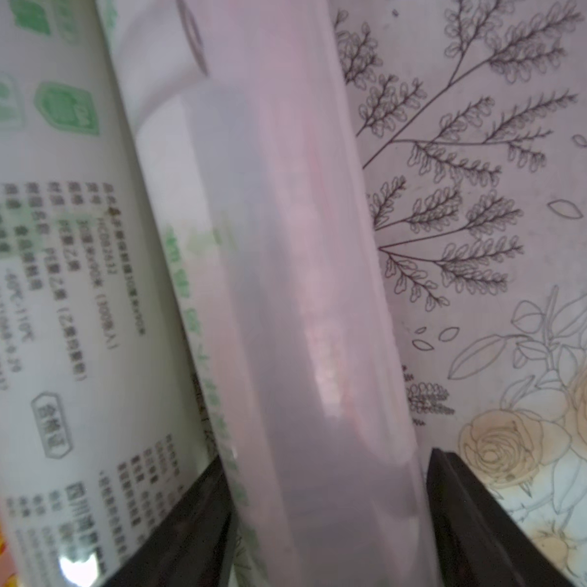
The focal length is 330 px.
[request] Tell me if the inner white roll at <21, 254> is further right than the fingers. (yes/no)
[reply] No.
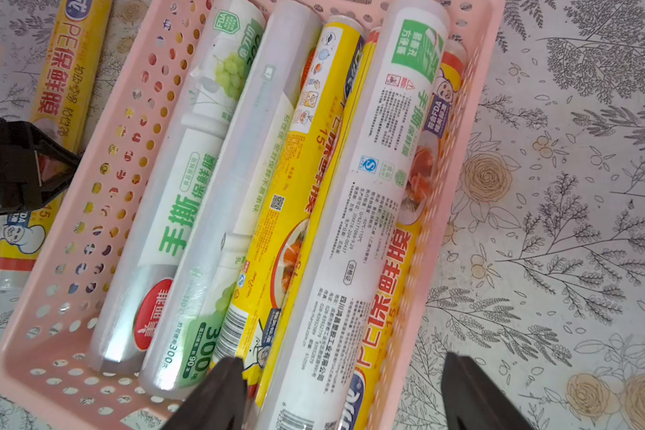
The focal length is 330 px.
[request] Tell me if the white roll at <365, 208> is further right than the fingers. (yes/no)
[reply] Yes.
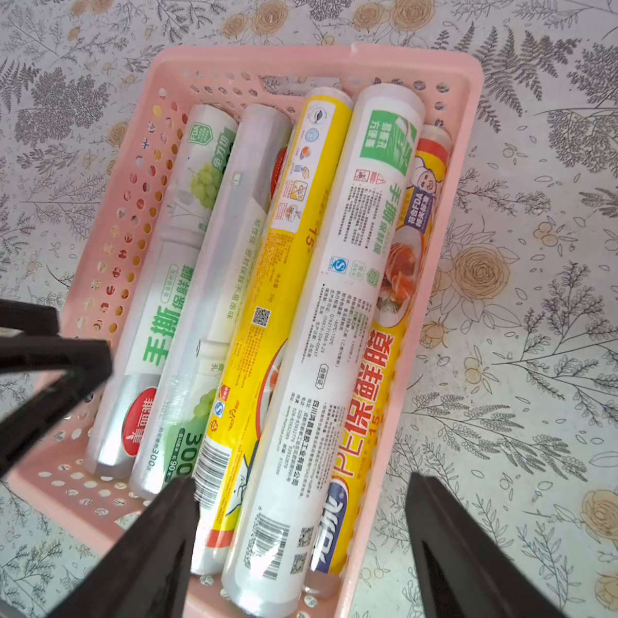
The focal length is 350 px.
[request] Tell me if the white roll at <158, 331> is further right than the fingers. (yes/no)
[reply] No.
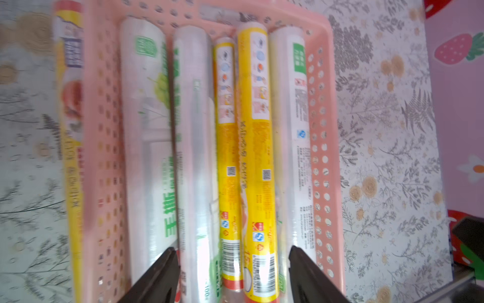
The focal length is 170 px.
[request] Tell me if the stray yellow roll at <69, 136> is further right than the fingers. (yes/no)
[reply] No.
